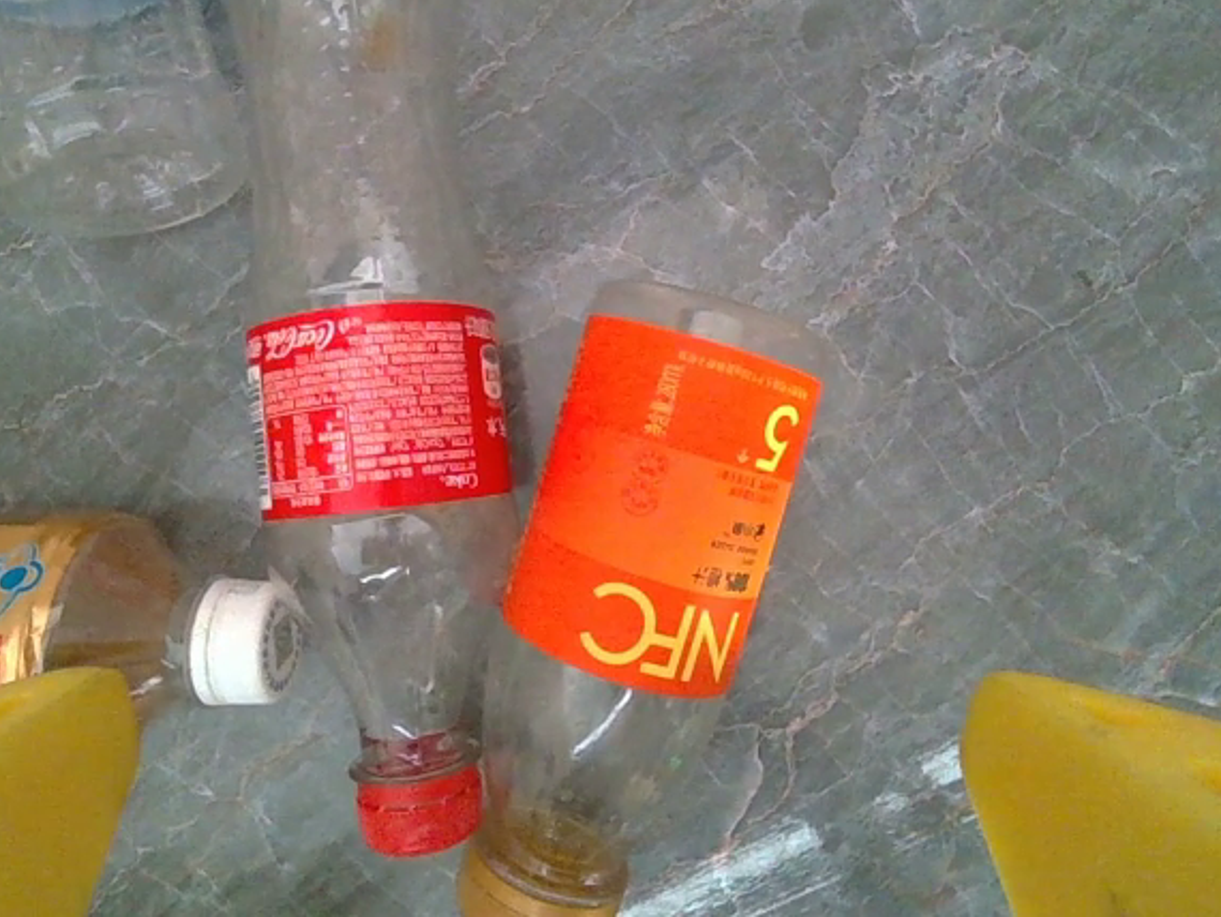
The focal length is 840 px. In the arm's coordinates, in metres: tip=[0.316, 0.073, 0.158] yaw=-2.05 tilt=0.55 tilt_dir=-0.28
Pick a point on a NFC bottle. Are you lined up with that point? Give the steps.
NFC bottle: pixel (667, 510)
Spot straight below the gripper: (597, 595)
Gap right in the image ≈ 0.014 m
Gap up in the image ≈ 0.018 m
Image right, in the arm's axes = (cos(yaw), sin(yaw)) = (cos(-2.05), sin(-2.05)) = (-0.461, -0.887)
Image up, in the arm's axes = (-sin(yaw), cos(yaw)) = (0.887, -0.461)
Move = gap right × image right + gap up × image up = 0.014 × (-0.461, -0.887) + 0.018 × (0.887, -0.461) = (0.010, -0.021) m
New position = tip + move = (0.316, 0.073) + (0.010, -0.021) = (0.326, 0.052) m
Length of the move = √(0.010² + (-0.021)²) = 0.023 m
Lined up (within 0.02 m)? 0.023 ≥ 0.02, so no
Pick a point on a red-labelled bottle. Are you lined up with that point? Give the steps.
Red-labelled bottle: pixel (373, 436)
Spot straight below the gripper: (597, 595)
Gap right in the image ≈ -0.048 m
Gap up in the image ≈ 0.034 m
Image right, in the arm's axes = (cos(yaw), sin(yaw)) = (cos(-2.05), sin(-2.05)) = (-0.461, -0.887)
Image up, in the arm's axes = (-sin(yaw), cos(yaw)) = (0.887, -0.461)
Move = gap right × image right + gap up × image up = -0.048 × (-0.461, -0.887) + 0.034 × (0.887, -0.461) = (0.052, 0.027) m
New position = tip + move = (0.316, 0.073) + (0.052, 0.027) = (0.368, 0.100) m
Length of the move = √(0.052² + 0.027²) = 0.059 m
Lined up (within 0.02 m)? 0.059 ≥ 0.02, so no
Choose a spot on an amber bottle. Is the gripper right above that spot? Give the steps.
Amber bottle: pixel (88, 598)
Spot straight below the gripper: (597, 595)
Gap right in the image ≈ -0.118 m
Gap up in the image ≈ -0.004 m
Image right, in the arm's axes = (cos(yaw), sin(yaw)) = (cos(-2.05), sin(-2.05)) = (-0.461, -0.887)
Image up, in the arm's axes = (-sin(yaw), cos(yaw)) = (0.887, -0.461)
Move = gap right × image right + gap up × image up = -0.118 × (-0.461, -0.887) + (-0.004) × (0.887, -0.461) = (0.051, 0.107) m
New position = tip + move = (0.316, 0.073) + (0.051, 0.107) = (0.367, 0.180) m
Length of the move = √(0.051² + 0.107²) = 0.119 m
Lined up (within 0.02 m)? 0.119 ≥ 0.02, so no
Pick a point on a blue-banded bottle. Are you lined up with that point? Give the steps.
Blue-banded bottle: pixel (67, 61)
Spot straight below the gripper: (597, 595)
Gap right in the image ≈ -0.126 m
Gap up in the image ≈ 0.123 m
Image right, in the arm's axes = (cos(yaw), sin(yaw)) = (cos(-2.05), sin(-2.05)) = (-0.461, -0.887)
Image up, in the arm's axes = (-sin(yaw), cos(yaw)) = (0.887, -0.461)
Move = gap right × image right + gap up × image up = -0.126 × (-0.461, -0.887) + 0.123 × (0.887, -0.461) = (0.167, 0.055) m
New position = tip + move = (0.316, 0.073) + (0.167, 0.055) = (0.483, 0.128) m
Length of the move = √(0.167² + 0.055²) = 0.176 m
Lined up (within 0.02 m)? 0.176 ≥ 0.02, so no
